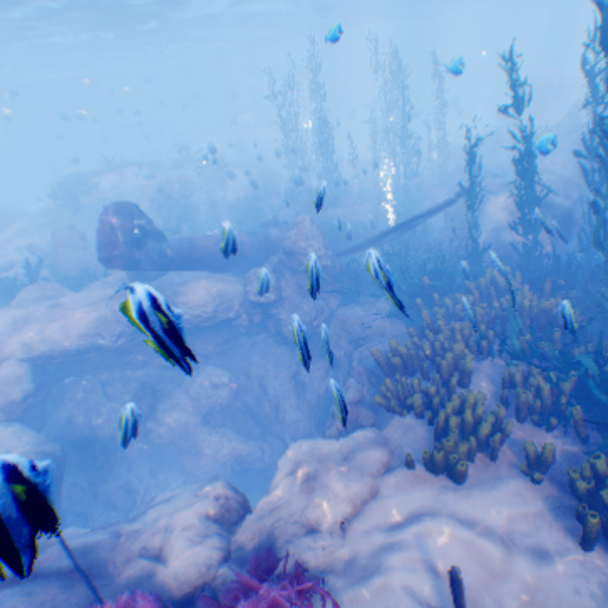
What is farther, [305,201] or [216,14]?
[216,14]

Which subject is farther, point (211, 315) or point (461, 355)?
point (211, 315)

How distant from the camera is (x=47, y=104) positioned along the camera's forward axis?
176 ft

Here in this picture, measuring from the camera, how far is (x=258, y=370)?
15984 millimetres

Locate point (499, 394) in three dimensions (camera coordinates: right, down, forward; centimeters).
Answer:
(308, 142, 814)

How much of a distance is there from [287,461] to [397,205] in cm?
2051

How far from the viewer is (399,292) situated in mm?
14022

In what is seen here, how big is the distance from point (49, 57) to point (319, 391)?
161ft

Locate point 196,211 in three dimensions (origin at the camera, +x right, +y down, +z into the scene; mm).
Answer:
(-5709, -4962, 29783)

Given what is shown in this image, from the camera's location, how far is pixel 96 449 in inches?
639

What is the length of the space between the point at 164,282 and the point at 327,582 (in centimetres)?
1352

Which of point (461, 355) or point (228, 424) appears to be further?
point (228, 424)

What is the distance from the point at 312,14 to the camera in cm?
4542

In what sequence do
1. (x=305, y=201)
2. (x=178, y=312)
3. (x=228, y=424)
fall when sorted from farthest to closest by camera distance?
(x=305, y=201) → (x=228, y=424) → (x=178, y=312)

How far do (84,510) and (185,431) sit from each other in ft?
11.2

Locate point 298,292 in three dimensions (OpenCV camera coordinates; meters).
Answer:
(-0.09, -0.32, 15.66)

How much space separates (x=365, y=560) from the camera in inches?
247

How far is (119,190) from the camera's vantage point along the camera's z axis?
30.9 metres

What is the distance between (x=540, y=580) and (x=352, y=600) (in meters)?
2.09

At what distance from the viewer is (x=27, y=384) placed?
1477 cm

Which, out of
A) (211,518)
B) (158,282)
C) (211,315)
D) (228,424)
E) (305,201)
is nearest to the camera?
(211,518)

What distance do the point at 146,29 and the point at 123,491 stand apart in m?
38.5

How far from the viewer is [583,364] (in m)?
7.77
